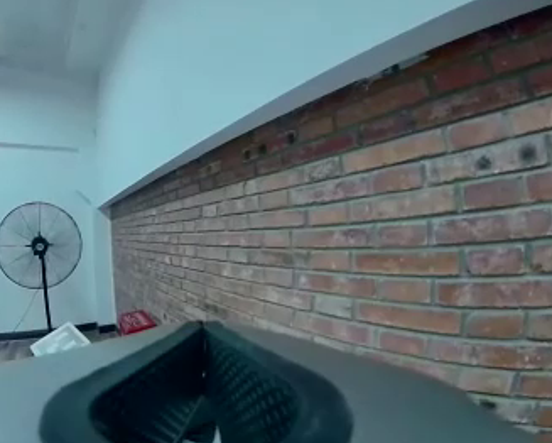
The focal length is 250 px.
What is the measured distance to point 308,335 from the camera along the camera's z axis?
0.710m

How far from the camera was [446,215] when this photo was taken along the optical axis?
0.485 m

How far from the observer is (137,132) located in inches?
48.76

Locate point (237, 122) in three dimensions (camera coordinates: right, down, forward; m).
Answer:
(-0.102, -0.279, 0.684)

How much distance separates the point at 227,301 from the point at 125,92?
1559 millimetres

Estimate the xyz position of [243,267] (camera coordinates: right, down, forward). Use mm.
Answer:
(-107, 162, 888)

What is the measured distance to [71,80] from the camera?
81.53 inches

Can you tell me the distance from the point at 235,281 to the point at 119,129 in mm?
1459

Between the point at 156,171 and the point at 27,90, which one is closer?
the point at 156,171

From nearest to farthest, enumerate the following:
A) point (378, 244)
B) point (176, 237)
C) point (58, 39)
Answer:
1. point (378, 244)
2. point (176, 237)
3. point (58, 39)

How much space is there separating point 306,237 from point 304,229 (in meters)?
0.023

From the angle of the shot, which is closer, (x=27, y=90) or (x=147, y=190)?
(x=147, y=190)

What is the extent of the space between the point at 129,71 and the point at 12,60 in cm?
201.8

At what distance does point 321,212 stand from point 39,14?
305.8 centimetres

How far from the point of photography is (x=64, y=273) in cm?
175.6

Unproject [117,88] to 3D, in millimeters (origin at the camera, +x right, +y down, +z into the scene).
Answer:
(-1242, -1067, 1614)

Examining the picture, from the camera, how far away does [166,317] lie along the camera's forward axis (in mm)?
1349

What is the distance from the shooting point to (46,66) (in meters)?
1.832

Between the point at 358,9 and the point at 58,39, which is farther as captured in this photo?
the point at 58,39

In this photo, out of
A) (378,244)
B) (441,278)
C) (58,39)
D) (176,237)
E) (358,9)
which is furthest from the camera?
(58,39)

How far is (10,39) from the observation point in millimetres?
1350

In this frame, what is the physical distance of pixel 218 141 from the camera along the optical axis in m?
0.821

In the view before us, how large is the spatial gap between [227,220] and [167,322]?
81.1cm
